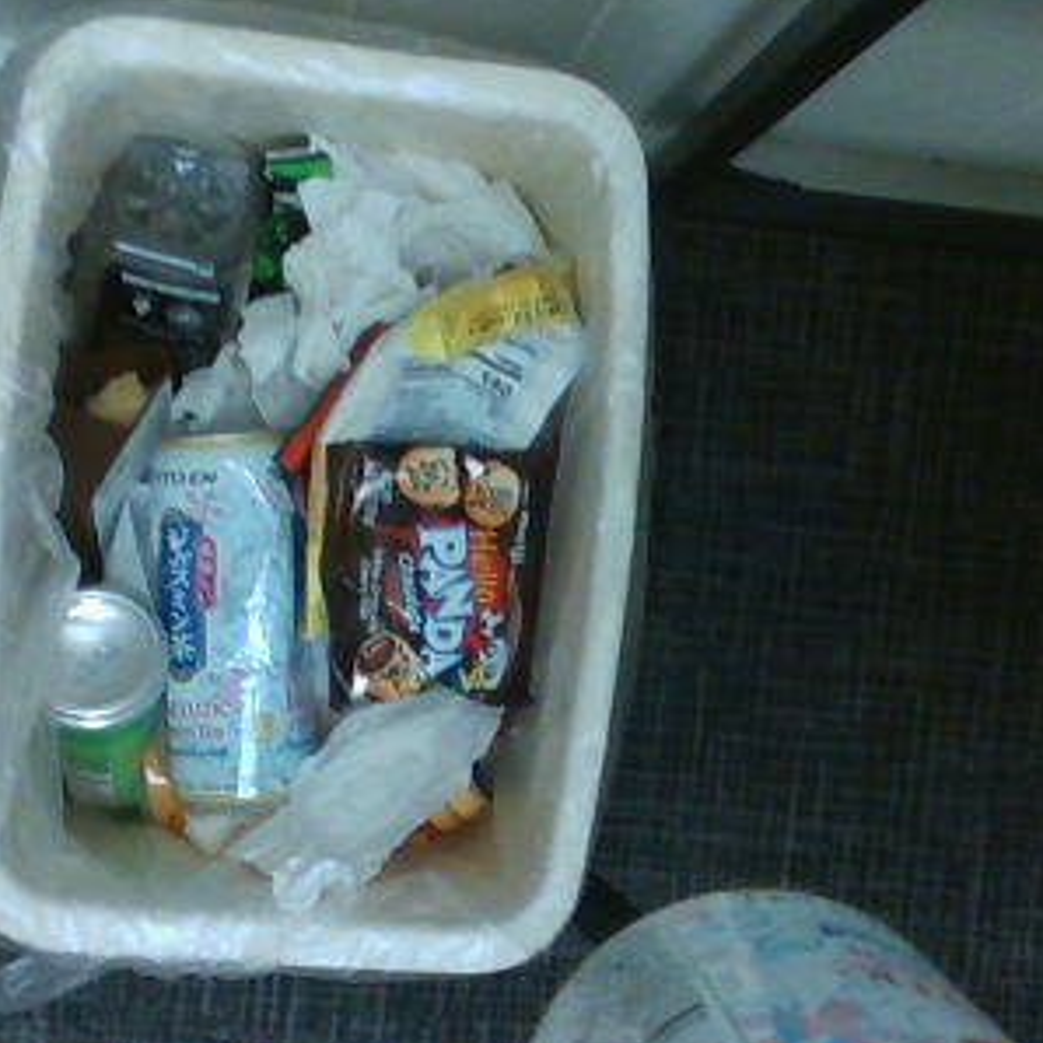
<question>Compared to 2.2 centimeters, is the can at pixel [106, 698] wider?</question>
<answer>yes</answer>
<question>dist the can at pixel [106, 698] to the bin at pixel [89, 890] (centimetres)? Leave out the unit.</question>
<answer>7.6</answer>
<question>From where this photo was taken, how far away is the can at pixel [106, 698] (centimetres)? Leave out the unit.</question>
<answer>76.9</answer>
